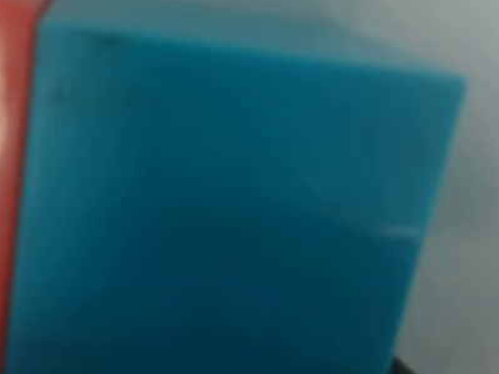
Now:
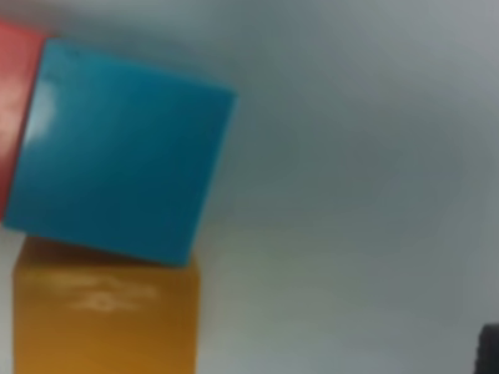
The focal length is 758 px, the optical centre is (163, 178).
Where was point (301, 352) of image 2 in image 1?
out of view
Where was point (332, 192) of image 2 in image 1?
out of view
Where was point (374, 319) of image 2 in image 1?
out of view
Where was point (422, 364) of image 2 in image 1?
out of view
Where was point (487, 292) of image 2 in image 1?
out of view
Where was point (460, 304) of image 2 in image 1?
out of view
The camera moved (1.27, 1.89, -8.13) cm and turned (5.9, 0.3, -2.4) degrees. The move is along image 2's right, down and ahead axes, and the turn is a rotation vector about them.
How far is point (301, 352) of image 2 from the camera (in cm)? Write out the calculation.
Match in image 1: out of view, so can't triangulate
Estimated depth: about 22.0 cm
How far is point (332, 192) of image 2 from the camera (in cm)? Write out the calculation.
Match in image 1: out of view, so can't triangulate
Estimated depth: about 21.1 cm
